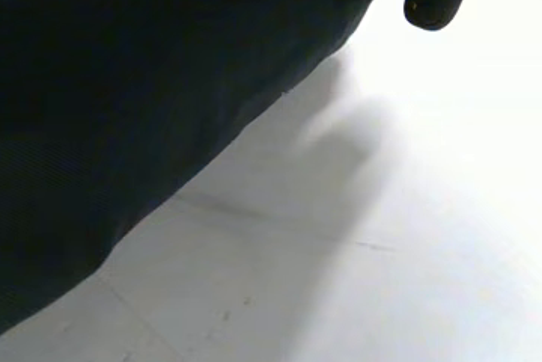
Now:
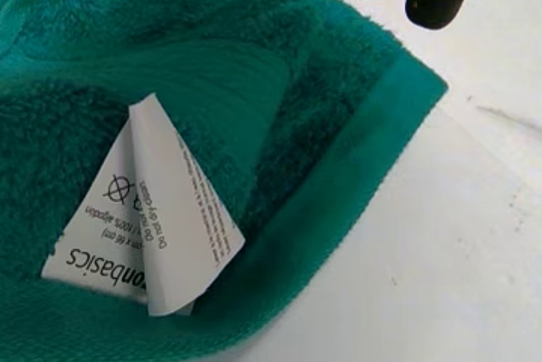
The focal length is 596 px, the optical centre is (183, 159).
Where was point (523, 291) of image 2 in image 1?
out of view
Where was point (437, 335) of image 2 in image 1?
out of view
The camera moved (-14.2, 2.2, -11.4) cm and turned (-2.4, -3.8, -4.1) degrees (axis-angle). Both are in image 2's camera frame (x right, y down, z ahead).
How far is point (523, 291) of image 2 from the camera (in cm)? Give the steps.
Same point in image 1: out of view, so can't triangulate
Depth ≈ 20.3 cm
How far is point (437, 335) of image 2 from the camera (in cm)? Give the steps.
Same point in image 1: out of view, so can't triangulate
Depth ≈ 17.8 cm
